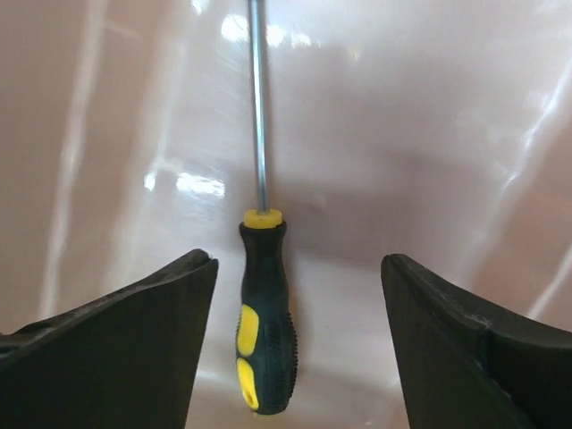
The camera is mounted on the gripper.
**Is there a screwdriver in view? Yes or no?**
yes

